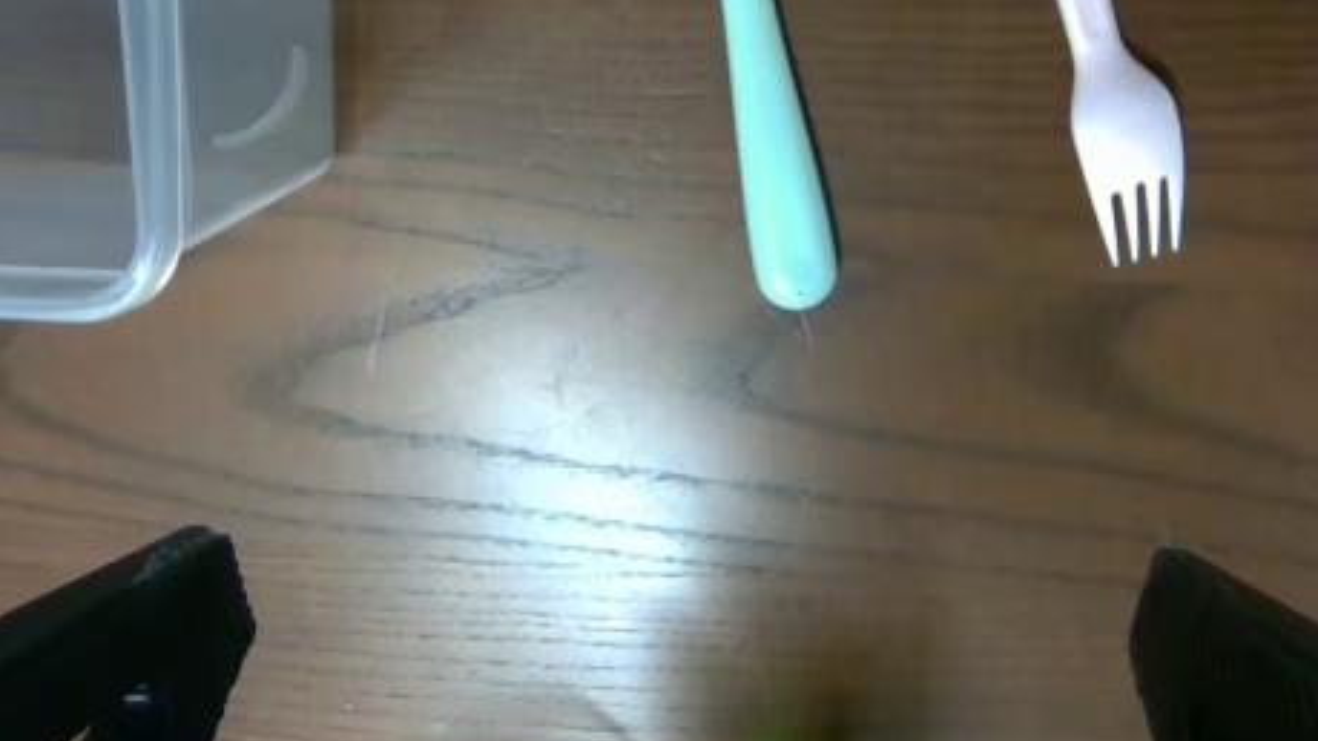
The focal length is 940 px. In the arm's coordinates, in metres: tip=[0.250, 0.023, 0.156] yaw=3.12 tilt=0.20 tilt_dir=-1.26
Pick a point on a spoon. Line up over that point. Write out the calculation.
Spoon: at (788, 236)
Where the gripper would land: (719, 258)
Offset right in the image: about 0.018 m
Offset up in the image: about 0.007 m
Image right, in the arm's axes = (cos(yaw), sin(yaw)) = (cos(3.12), sin(3.12)) = (-1.000, 0.022)
Image up, in the arm's axes = (-sin(yaw), cos(yaw)) = (-0.022, -1.000)
Move = offset right * image right + offset up * image up = 0.018 * (-1.000, 0.022) + 0.007 * (-0.022, -1.000) = (-0.018, -0.007) m
Goal = tip + move = (0.250, 0.023) + (-0.018, -0.007) = (0.232, 0.016) m
Length of the move = sqrt((-0.018)^2 + (-0.007)^2) = 0.019 m
Lined up already (within 0.02 m)? 0.019 < 0.02, so yes
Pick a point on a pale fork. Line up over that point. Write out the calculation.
Pale fork: at (1127, 119)
Where the gripper would land: (719, 258)
Offset right in the image: about 0.101 m
Offset up in the image: about 0.040 m
Image right, in the arm's axes = (cos(yaw), sin(yaw)) = (cos(3.12), sin(3.12)) = (-1.000, 0.022)
Image up, in the arm's axes = (-sin(yaw), cos(yaw)) = (-0.022, -1.000)
Move = offset right * image right + offset up * image up = 0.101 * (-1.000, 0.022) + 0.040 * (-0.022, -1.000) = (-0.102, -0.038) m
Goal = tip + move = (0.250, 0.023) + (-0.102, -0.038) = (0.148, -0.015) m
Length of the move = sqrt((-0.102)^2 + (-0.038)^2) = 0.109 m
Lined up already (within 0.02 m)? 0.109 >= 0.02, so no
